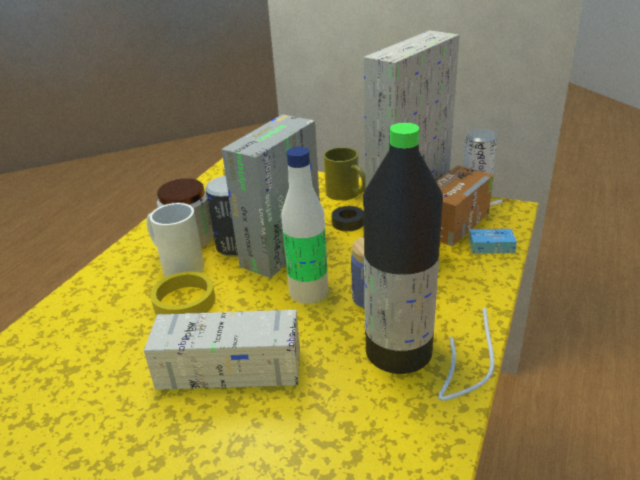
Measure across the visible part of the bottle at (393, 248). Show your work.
Actual size: about 8.4 cm
Edge pixels: (364, 248), (439, 248)
Size in the image = 439 - 364 = 75 px
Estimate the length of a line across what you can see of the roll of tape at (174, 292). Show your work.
Actual size: about 9.5 cm
Edge pixels: (150, 294), (214, 291)
Size in the image = sqrt((214 - 150)^2 + (294 - 291)^2) = 64 px
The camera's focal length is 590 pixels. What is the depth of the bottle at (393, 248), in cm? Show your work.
Depth = focal length * actual size / size in the image = 590 * 8.4 / 75 = 66.1 cm
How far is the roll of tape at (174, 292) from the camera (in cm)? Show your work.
Depth = focal length * actual size / size in the image = 590 * 9.5 / 64 = 87.6 cm
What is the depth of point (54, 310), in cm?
88.8
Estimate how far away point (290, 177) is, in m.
0.780
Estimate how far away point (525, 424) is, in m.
1.556
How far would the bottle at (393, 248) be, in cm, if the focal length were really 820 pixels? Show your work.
Depth = focal length * actual size / size in the image = 820 * 8.4 / 75 = 91.8 cm
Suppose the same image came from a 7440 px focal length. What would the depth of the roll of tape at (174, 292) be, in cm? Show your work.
Depth = focal length * actual size / size in the image = 7440 * 9.5 / 64 = 1104.4 cm
